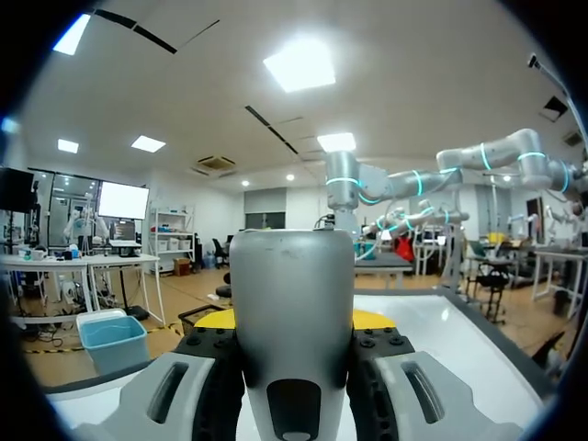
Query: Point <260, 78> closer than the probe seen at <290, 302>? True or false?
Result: False
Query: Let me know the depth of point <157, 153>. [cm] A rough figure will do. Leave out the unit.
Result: 304
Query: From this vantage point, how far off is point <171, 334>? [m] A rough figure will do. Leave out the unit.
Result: 1.37
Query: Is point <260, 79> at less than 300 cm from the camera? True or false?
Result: True
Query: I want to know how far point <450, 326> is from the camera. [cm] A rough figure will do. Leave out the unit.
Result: 32
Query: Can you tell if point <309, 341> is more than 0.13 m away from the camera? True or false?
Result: False
